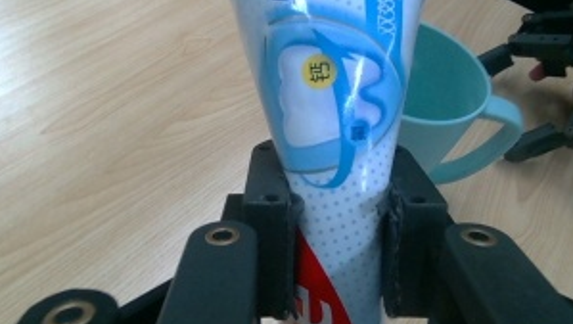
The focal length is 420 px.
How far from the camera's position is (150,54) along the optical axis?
1.127ft

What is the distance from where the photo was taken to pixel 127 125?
295 mm

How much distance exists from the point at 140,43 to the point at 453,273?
0.34 meters

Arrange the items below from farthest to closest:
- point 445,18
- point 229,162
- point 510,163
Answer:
1. point 445,18
2. point 510,163
3. point 229,162

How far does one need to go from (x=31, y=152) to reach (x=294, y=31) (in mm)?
254

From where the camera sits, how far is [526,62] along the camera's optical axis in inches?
16.67

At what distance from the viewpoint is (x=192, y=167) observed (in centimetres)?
28.1

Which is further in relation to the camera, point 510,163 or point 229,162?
point 510,163

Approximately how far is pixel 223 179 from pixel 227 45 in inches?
5.60

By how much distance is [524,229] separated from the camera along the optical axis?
0.29 metres

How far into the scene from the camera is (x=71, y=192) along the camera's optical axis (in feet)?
0.84

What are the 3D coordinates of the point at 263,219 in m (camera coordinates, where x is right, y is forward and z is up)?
(-0.004, 0.079, -0.011)

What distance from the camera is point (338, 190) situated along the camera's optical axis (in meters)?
0.08

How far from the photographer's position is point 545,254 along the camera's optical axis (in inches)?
11.04

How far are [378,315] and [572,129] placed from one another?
0.29 metres

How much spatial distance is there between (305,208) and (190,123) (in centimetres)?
23.5

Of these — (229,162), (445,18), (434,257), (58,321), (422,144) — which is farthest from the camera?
(445,18)

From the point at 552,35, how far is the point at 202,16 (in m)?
0.30

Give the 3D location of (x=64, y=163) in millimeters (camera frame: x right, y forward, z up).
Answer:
(-141, 269, -1)

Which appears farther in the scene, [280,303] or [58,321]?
[280,303]

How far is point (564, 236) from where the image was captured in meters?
0.29

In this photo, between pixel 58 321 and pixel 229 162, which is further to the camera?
pixel 229 162

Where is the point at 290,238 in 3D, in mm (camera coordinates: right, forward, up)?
(1, 81, -15)
